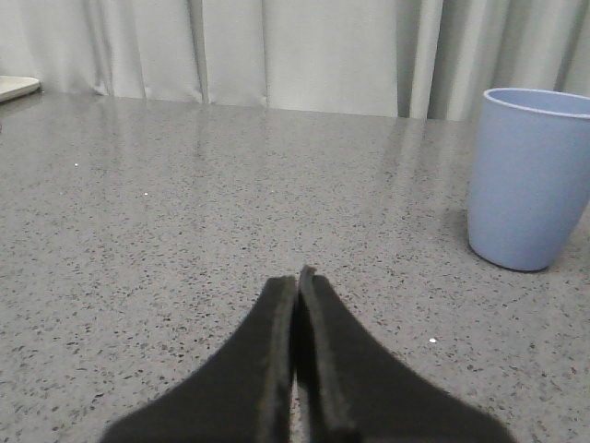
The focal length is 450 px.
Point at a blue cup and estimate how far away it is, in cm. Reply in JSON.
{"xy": [529, 186], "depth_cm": 26.2}
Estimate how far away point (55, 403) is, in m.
0.181
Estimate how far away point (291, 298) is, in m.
0.102
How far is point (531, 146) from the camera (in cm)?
25.1
